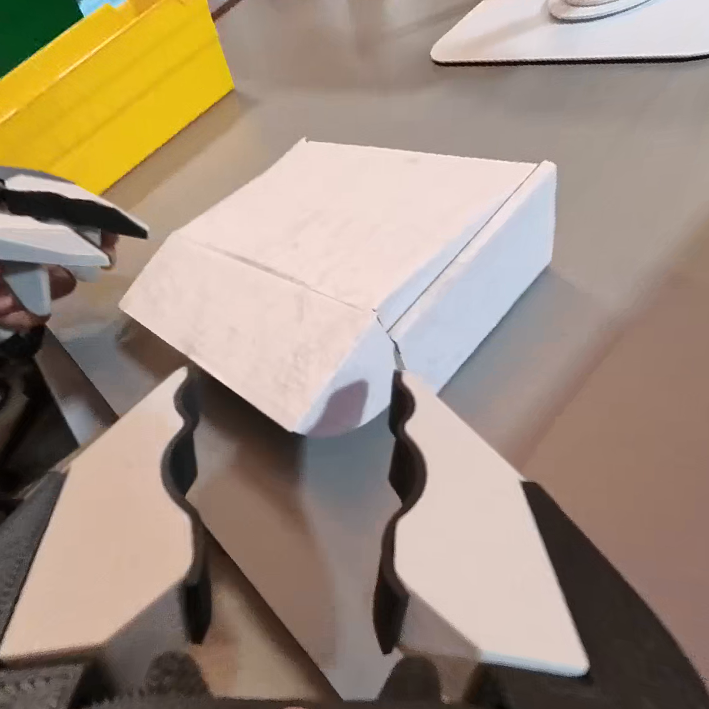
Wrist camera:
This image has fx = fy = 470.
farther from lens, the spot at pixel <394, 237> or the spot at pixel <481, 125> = spot at pixel <481, 125>
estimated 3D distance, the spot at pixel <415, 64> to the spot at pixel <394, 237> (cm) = 31.7
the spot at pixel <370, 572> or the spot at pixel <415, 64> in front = spot at pixel <370, 572>
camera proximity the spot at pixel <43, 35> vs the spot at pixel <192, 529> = spot at pixel <192, 529>
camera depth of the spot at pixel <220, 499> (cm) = 21.8
